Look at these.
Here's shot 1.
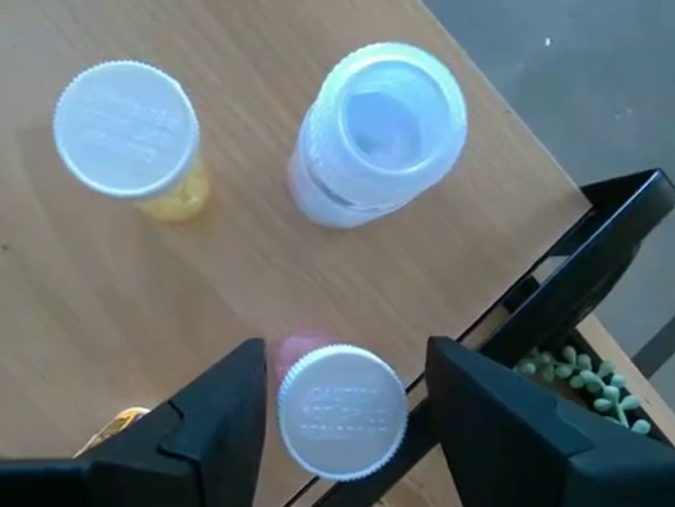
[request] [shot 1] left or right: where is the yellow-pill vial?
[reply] left
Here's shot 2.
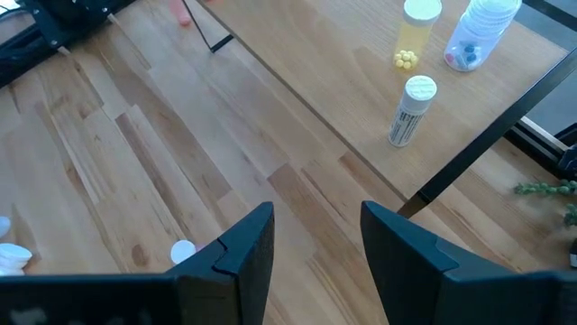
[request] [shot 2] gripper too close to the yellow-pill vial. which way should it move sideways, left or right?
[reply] left
